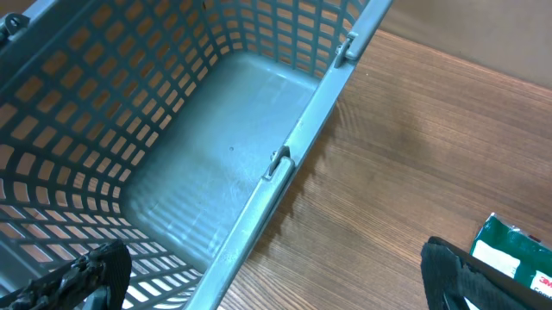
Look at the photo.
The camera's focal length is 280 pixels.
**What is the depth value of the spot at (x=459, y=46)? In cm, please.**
about 50.8 cm

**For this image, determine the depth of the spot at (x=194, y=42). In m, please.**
about 0.446 m

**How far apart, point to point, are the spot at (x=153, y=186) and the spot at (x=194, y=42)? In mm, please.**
about 241 mm

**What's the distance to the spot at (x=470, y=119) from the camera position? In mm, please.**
about 475 mm

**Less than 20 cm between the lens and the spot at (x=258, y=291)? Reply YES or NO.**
NO

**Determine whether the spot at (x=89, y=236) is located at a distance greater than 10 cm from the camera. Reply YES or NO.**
YES

